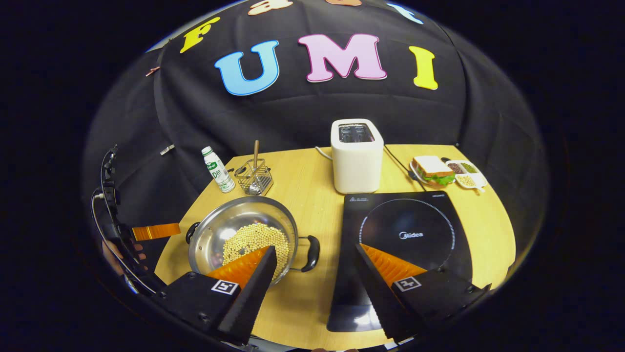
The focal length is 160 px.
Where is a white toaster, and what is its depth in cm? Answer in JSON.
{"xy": [356, 155], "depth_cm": 35.0}
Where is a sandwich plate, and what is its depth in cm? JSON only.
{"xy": [432, 169], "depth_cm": 38.4}
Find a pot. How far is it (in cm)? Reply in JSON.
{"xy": [229, 215], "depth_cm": 38.2}
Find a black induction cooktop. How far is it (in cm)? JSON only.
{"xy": [405, 239], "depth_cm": 24.4}
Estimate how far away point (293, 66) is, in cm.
50.1
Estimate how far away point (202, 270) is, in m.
0.233
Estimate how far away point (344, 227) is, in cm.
30.9
